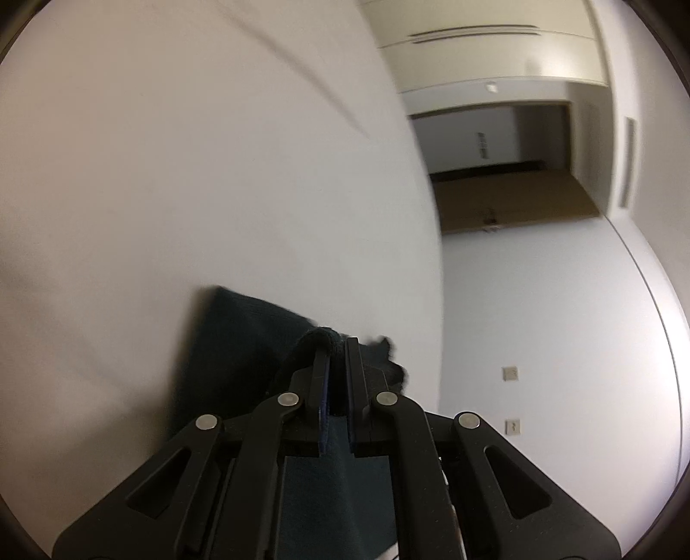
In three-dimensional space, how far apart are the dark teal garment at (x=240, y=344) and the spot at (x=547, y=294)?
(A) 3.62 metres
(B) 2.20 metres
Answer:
(B) 2.20 metres
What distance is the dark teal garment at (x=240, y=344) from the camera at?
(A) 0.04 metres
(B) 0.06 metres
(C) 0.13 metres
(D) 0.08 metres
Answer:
(C) 0.13 metres
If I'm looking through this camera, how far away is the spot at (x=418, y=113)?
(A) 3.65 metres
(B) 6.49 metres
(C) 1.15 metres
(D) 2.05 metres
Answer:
(D) 2.05 metres
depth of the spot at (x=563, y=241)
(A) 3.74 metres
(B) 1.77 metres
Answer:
(B) 1.77 metres
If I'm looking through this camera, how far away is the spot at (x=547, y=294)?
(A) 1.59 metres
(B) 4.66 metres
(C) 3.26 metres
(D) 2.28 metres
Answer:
(A) 1.59 metres
